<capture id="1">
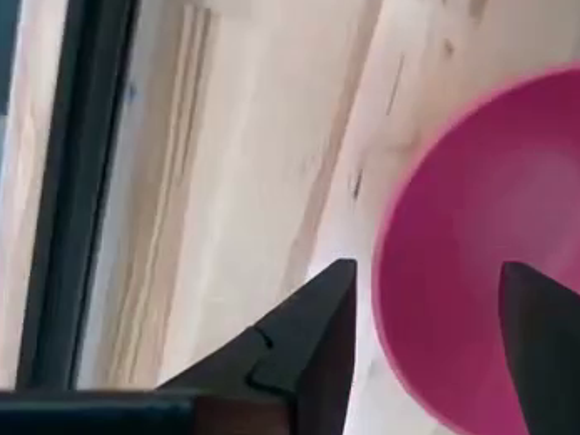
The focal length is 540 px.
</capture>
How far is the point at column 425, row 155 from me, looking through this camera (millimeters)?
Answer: 211 mm
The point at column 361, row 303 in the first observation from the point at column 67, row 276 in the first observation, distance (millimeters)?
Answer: 134 mm
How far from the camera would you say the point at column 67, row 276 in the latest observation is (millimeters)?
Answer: 264 mm
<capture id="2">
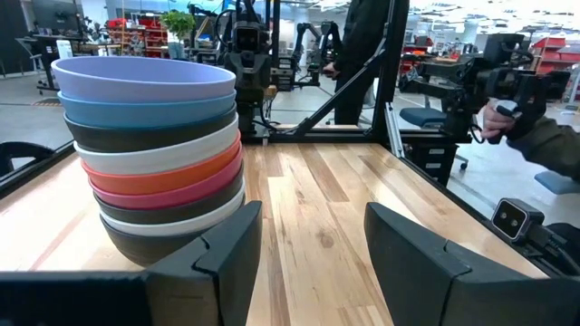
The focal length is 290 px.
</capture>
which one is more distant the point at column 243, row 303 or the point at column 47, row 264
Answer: The point at column 47, row 264
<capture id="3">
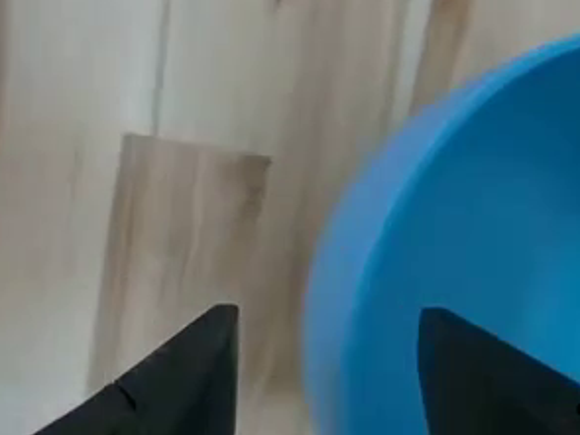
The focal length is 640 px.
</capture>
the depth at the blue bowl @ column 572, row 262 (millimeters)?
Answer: 207 mm
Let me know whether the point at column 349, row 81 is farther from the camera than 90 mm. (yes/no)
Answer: Yes
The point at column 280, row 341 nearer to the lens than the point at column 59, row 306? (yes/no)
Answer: No
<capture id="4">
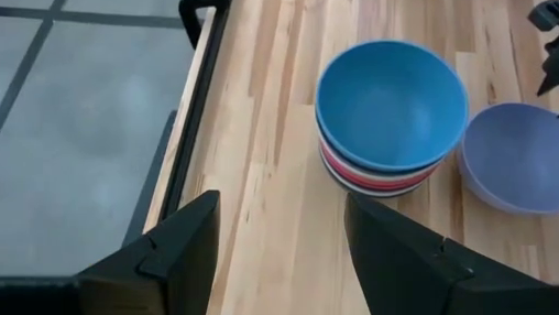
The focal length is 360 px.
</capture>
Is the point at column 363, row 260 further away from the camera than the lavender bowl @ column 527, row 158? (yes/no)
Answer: No
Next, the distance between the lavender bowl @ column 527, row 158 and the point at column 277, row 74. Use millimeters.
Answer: 393 mm
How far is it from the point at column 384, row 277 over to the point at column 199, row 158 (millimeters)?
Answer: 513 mm
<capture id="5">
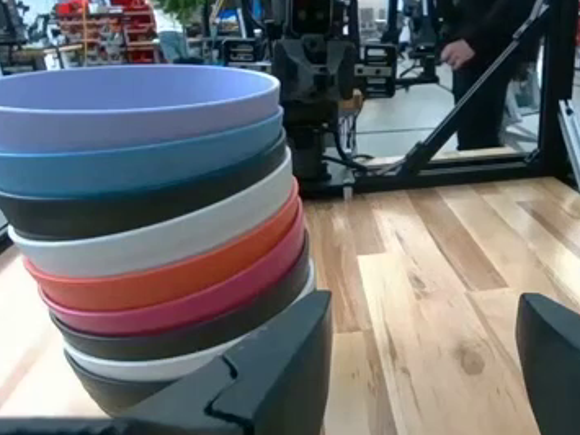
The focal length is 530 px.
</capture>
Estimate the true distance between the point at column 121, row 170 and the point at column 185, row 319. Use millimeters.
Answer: 77 mm
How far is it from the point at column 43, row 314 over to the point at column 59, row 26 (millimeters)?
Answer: 5038 mm
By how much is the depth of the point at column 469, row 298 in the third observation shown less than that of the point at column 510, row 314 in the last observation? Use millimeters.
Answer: 222 mm
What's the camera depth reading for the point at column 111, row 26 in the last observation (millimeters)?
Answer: 4839 mm
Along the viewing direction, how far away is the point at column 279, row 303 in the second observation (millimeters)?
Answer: 294 mm
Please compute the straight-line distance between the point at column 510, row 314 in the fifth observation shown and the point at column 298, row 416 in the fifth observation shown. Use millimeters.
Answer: 391 mm
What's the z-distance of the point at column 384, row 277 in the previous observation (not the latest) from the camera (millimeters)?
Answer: 82 mm
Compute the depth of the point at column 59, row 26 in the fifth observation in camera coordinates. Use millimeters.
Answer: 4949 mm
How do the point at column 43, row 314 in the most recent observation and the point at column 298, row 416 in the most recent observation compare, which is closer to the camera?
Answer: The point at column 298, row 416 in the most recent observation
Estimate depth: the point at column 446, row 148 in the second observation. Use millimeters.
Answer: 846 mm
